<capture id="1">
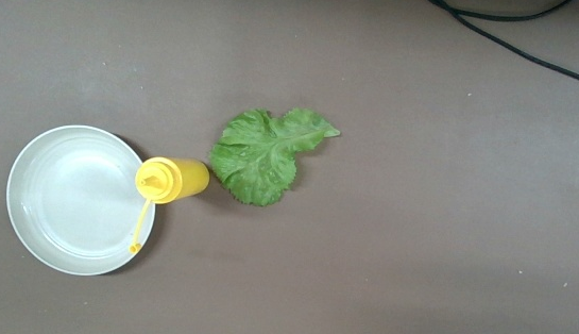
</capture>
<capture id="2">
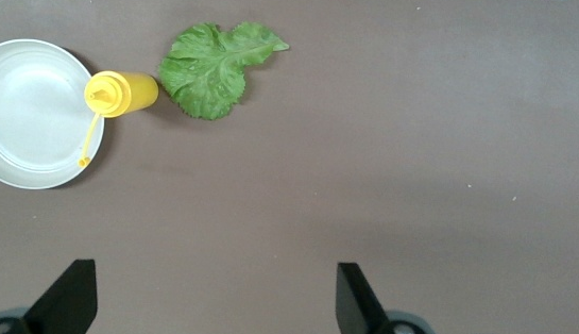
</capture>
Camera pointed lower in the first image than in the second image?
no
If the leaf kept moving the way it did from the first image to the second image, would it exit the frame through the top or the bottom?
the top
